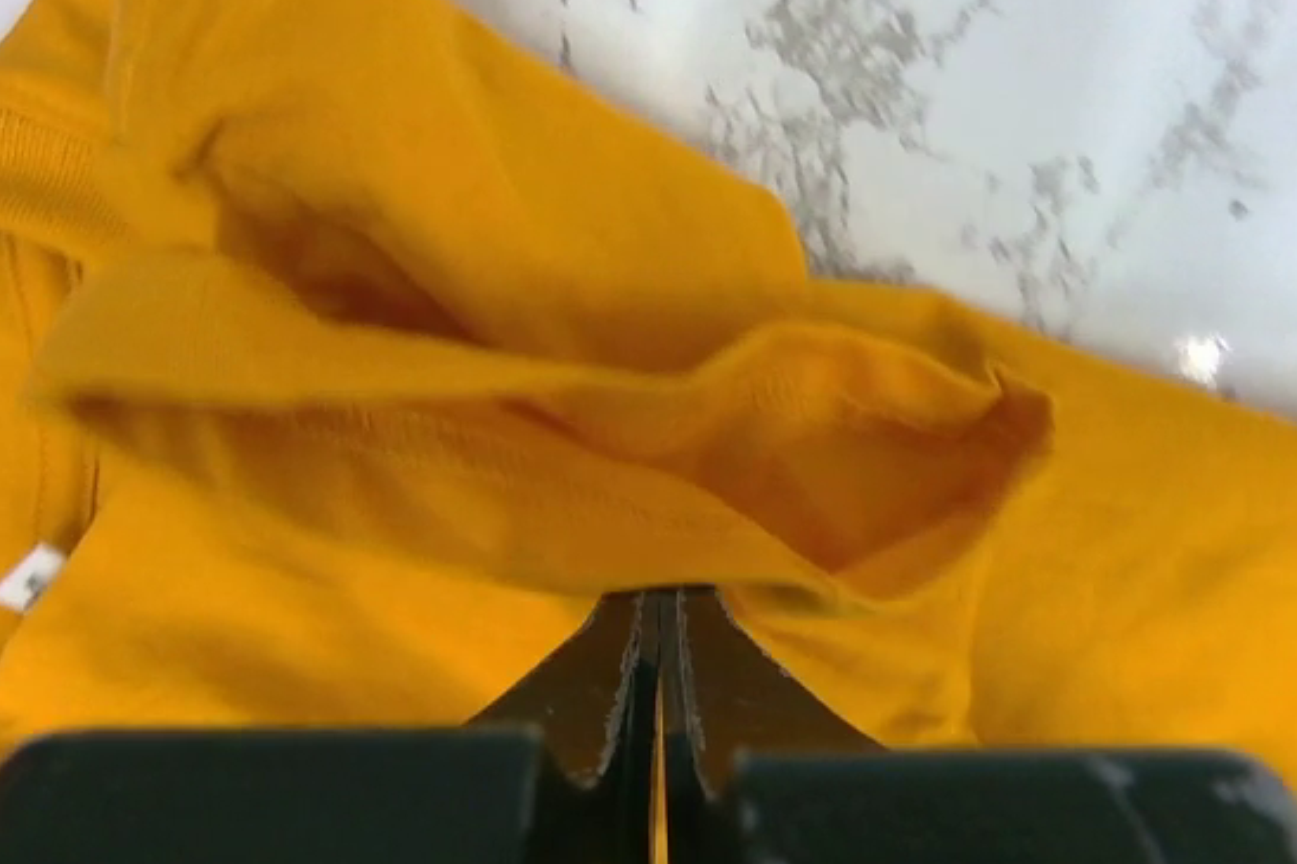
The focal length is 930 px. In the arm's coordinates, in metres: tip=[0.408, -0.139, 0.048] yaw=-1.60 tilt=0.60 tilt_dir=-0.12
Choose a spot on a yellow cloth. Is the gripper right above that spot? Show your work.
Yellow cloth: at (408, 353)
Spot straight below the gripper: (653, 507)
Gap right in the picture ≈ -0.034 m
Gap up in the picture ≈ 0.038 m
Picture right, in the arm's axes = (cos(yaw), sin(yaw)) = (cos(-1.60), sin(-1.60)) = (-0.029, -1.000)
Picture up, in the arm's axes = (-sin(yaw), cos(yaw)) = (1.000, -0.029)
Move = gap right × picture right + gap up × picture up = -0.034 × (-0.029, -1.000) + 0.038 × (1.000, -0.029) = (0.039, 0.033) m
New position = tip + move = (0.408, -0.139) + (0.039, 0.033) = (0.447, -0.106) m
Distance to move = √(0.039² + 0.033²) = 0.051 m
Lined up (within 0.02 m)? 0.051 ≥ 0.02, so no
